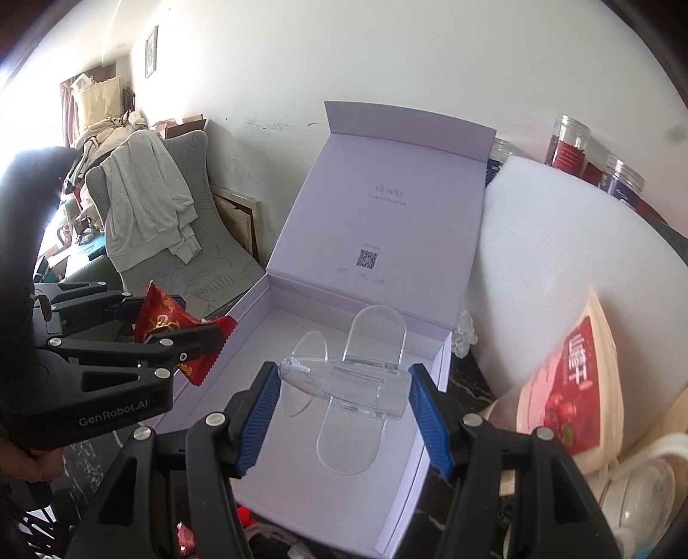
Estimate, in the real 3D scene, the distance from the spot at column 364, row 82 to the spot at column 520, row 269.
approx 0.452 m
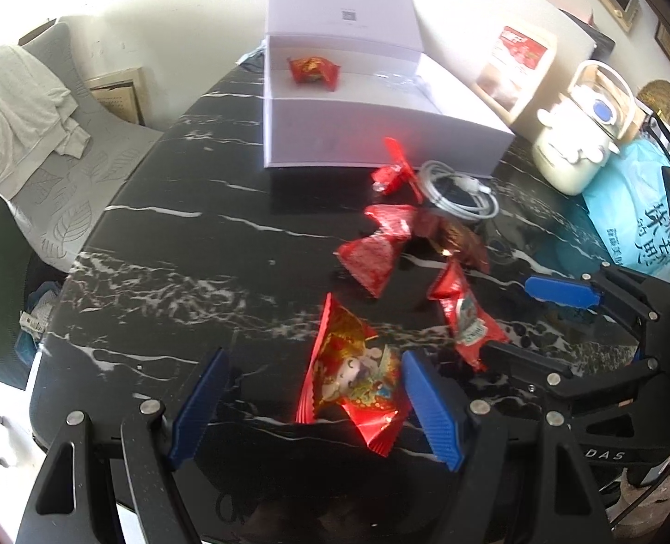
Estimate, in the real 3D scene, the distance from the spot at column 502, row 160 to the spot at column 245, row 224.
approx 0.305 m
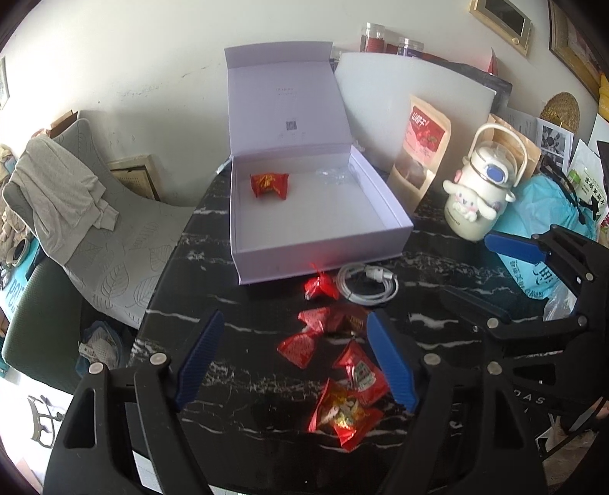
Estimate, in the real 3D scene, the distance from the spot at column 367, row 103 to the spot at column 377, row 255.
approx 0.297 m
